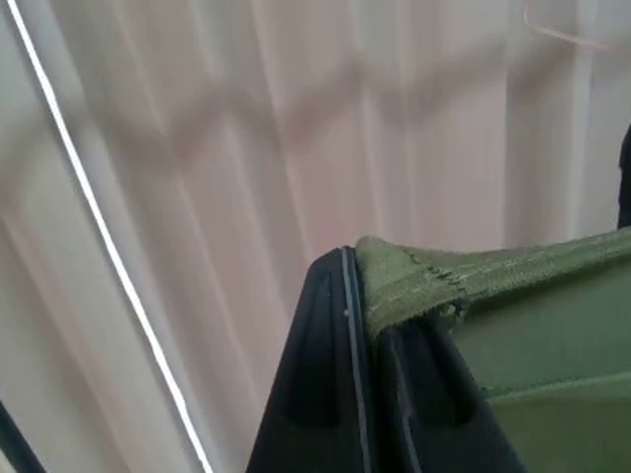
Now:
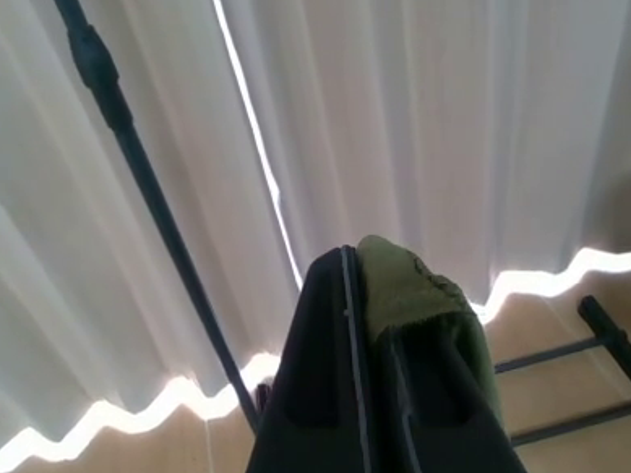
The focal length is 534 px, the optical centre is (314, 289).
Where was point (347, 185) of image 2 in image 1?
[256, 389]
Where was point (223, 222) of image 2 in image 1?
[124, 437]
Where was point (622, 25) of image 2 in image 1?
[499, 230]
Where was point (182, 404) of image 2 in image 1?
out of view
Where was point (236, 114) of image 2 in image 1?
[134, 331]
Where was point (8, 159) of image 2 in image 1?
out of view
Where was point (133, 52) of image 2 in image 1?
[21, 284]
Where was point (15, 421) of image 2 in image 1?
out of view
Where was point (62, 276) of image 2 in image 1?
out of view
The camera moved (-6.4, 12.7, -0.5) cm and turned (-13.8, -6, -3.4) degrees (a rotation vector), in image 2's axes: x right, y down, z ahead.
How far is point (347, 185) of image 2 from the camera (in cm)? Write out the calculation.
Same point in image 1: (256, 389)
Lens distortion: small
Corrected for the turn = (256, 389) rotated by (13.8, 6, 3.4) degrees = (311, 257)
Disparity in y = 257 - 185 = 72 px
Pixels from centre = 257 - 289 = -32 px
Depth = (focal length · move down - pixels from centre · move ahead) / disparity = (534 · 12.7 - (-32) · (-0.5)) / 72 = (6781.8 - 16) / 72 = 6765.8 / 72 = 94.0 cm
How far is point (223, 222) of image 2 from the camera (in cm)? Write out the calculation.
Same point in image 1: (124, 437)
Lens distortion: small
Corrected for the turn = (124, 437) rotated by (13.8, 6, 3.4) degrees = (186, 293)
Disparity in y = 293 - 222 = 71 px
Pixels from centre = 293 - 289 = 4 px
Depth = (focal length · move down - pixels from centre · move ahead) / disparity = (534 · 12.7 - 4 · (-0.5)) / 71 = (6781.8 - (-2)) / 71 = 6783.8 / 71 = 95.5 cm
